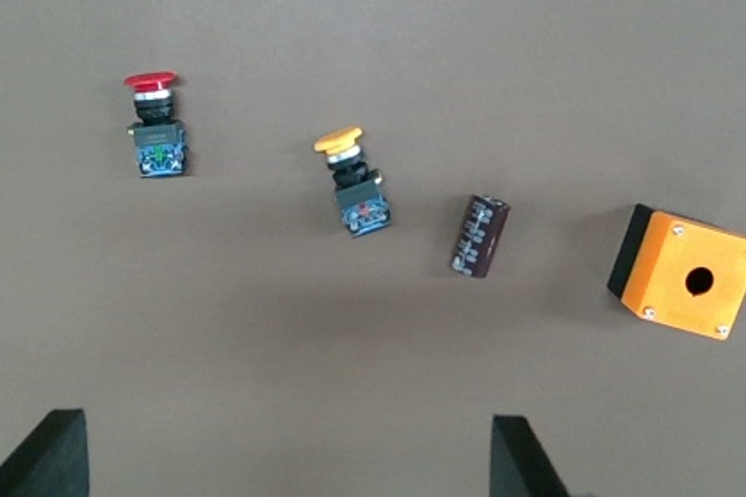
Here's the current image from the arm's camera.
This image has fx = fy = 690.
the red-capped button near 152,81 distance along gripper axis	0.364m
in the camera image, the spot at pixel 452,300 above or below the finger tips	Above
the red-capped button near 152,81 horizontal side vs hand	Left
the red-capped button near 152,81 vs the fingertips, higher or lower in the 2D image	Higher
